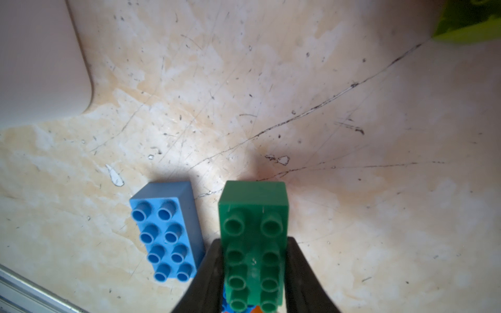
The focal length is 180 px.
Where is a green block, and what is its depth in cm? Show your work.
Location: (253, 202)
Edges: (222, 246), (286, 247)
Size in pixels = sqrt((286 - 222)**2 + (247 - 246)**2) = 64 px
Real size ~ 3.0 cm
Distance from the camera = focal length * real size / size in pixels = 180 * 3.0 / 64 = 8.4 cm
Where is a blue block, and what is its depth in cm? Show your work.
Location: (164, 214)
Edges: (157, 183), (178, 279)
Size in pixels = sqrt((178 - 157)**2 + (279 - 183)**2) = 98 px
Real size ~ 6.4 cm
Distance from the camera = focal length * real size / size in pixels = 180 * 6.4 / 98 = 11.8 cm
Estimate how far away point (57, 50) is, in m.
0.086
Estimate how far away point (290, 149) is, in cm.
11.2
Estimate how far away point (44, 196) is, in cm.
13.5
